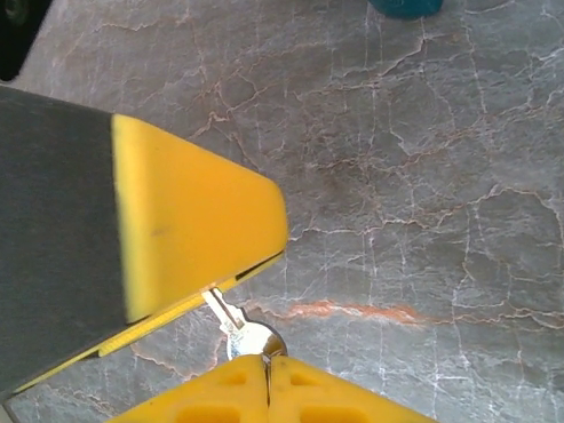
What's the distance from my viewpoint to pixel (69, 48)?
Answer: 0.324 m
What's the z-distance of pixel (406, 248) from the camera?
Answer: 0.154 m
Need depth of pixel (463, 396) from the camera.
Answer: 0.139 m
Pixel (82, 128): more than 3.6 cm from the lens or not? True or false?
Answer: True
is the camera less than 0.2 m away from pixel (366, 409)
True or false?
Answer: True
